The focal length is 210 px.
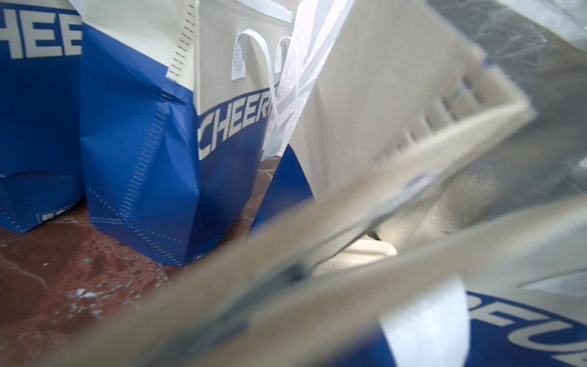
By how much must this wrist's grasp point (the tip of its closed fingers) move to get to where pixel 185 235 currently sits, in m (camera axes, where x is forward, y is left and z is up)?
(0.102, 0.103, 0.003)

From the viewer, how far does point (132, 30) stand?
126 millimetres

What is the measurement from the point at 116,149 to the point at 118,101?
0.037m

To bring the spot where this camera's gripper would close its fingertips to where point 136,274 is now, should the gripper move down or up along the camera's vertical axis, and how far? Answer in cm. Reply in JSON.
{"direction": "down", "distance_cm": 3.9}

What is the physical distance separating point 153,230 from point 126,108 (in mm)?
106

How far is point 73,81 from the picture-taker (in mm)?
178

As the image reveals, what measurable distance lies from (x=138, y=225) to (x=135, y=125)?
0.308ft

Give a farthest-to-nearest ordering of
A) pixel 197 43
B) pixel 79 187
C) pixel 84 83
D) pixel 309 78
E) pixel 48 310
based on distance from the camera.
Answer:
pixel 309 78
pixel 79 187
pixel 48 310
pixel 84 83
pixel 197 43

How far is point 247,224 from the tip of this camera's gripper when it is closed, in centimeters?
23.8

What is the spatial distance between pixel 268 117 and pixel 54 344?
25.4 cm

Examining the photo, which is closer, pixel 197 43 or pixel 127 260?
pixel 197 43

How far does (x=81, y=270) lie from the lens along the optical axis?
199 millimetres

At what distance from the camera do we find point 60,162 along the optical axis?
190 millimetres

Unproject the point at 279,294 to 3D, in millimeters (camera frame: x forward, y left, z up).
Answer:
(68, 4, -35)

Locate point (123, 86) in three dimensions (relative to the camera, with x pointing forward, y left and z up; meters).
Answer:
(0.141, 0.116, 0.062)

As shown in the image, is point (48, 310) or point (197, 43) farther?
point (48, 310)

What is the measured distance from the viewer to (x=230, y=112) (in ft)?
0.536

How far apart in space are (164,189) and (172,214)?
0.025m

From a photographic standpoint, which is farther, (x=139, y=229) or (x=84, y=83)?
(x=139, y=229)

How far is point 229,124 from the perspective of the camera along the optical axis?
170 millimetres

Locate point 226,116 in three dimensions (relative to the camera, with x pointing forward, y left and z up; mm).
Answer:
(162, 52, 49)

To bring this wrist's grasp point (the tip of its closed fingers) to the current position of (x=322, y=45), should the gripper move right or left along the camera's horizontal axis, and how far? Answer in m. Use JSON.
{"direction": "right", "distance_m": 0.063}

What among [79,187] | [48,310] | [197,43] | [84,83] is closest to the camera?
[197,43]

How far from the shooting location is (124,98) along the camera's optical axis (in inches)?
5.70

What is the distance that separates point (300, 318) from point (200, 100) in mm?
128

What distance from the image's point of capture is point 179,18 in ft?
0.400

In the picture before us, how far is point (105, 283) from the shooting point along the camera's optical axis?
0.200 meters
